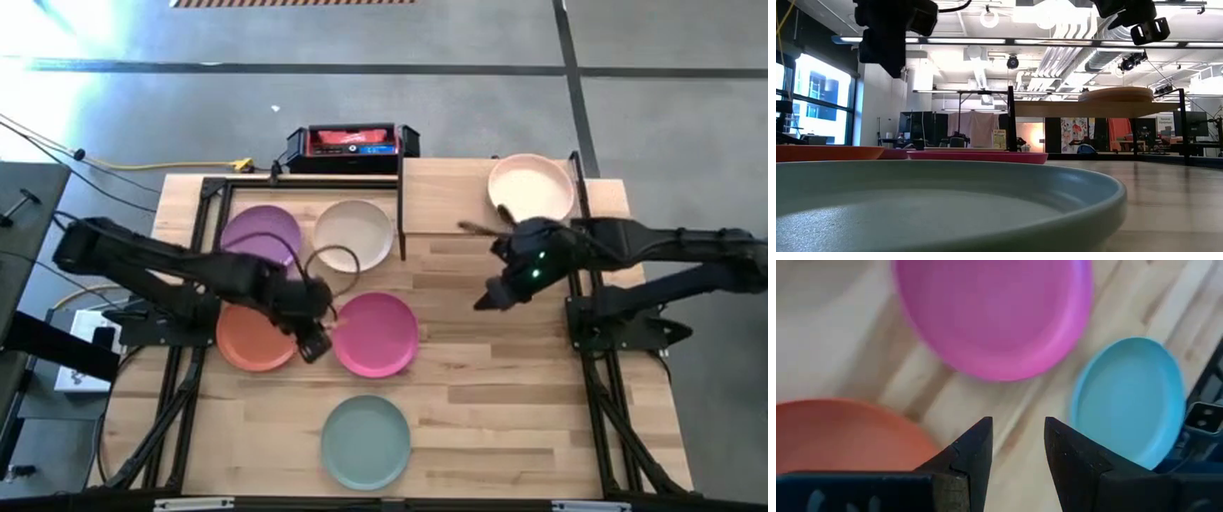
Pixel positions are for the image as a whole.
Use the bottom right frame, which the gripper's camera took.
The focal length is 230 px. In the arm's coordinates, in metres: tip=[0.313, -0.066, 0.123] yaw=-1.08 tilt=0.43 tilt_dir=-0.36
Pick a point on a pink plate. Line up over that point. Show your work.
Pink plate: at (993, 312)
Spot straight below the gripper: (968, 398)
Error right in the picture ~ 0.026 m
Error up in the picture ~ 0.089 m
Picture right, in the arm's axes = (cos(yaw), sin(yaw)) = (cos(-1.08), sin(-1.08)) = (0.471, -0.882)
Picture up, in the arm's axes = (-sin(yaw), cos(yaw)) = (0.882, 0.471)
Move = error right * picture right + error up * picture up = 0.026 * (0.471, -0.882) + 0.089 * (0.882, 0.471) = (0.091, 0.019) m
Goal = tip + move = (0.313, -0.066) + (0.091, 0.019) = (0.404, -0.047) m
Distance to move = sqrt(0.091**2 + 0.019**2) = 0.093 m
Lined up already (within 0.02 m)? 0.093 >= 0.02, so no
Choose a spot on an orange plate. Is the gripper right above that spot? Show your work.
Orange plate: at (846, 434)
Spot straight below the gripper: (968, 398)
Error right in the picture ~ -0.112 m
Error up in the picture ~ -0.026 m
Picture right, in the arm's axes = (cos(yaw), sin(yaw)) = (cos(-1.08), sin(-1.08)) = (0.471, -0.882)
Picture up, in the arm's axes = (-sin(yaw), cos(yaw)) = (0.882, 0.471)
Move = error right * picture right + error up * picture up = -0.112 * (0.471, -0.882) + (-0.026) * (0.882, 0.471) = (-0.076, 0.087) m
Goal = tip + move = (0.313, -0.066) + (-0.076, 0.087) = (0.237, 0.021) m
Distance to move = sqrt((-0.076)**2 + 0.087**2) = 0.116 m
Lined up (within 0.02 m)? 0.116 >= 0.02, so no
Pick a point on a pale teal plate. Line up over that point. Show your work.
Pale teal plate: at (1129, 400)
Spot straight below the gripper: (968, 398)
Error right in the picture ~ 0.220 m
Error up in the picture ~ -0.012 m
Picture right, in the arm's axes = (cos(yaw), sin(yaw)) = (cos(-1.08), sin(-1.08)) = (0.471, -0.882)
Picture up, in the arm's axes = (-sin(yaw), cos(yaw)) = (0.882, 0.471)
Move = error right * picture right + error up * picture up = 0.220 * (0.471, -0.882) + (-0.012) * (0.882, 0.471) = (0.093, -0.200) m
Goal = tip + move = (0.313, -0.066) + (0.093, -0.200) = (0.406, -0.266) m
Distance to move = sqrt(0.093**2 + (-0.200)**2) = 0.221 m
Lined up already (within 0.02 m)? 0.221 >= 0.02, so no
